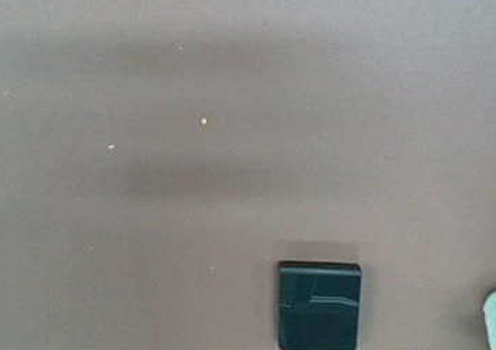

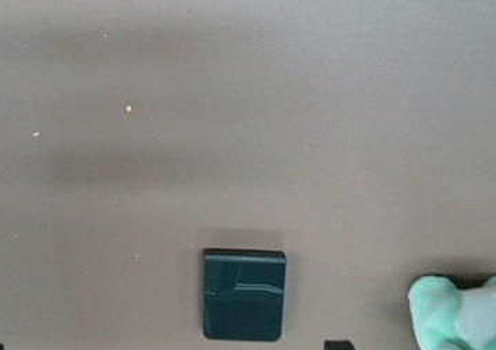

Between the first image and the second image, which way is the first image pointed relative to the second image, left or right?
Left.
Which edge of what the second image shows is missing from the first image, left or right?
Right.
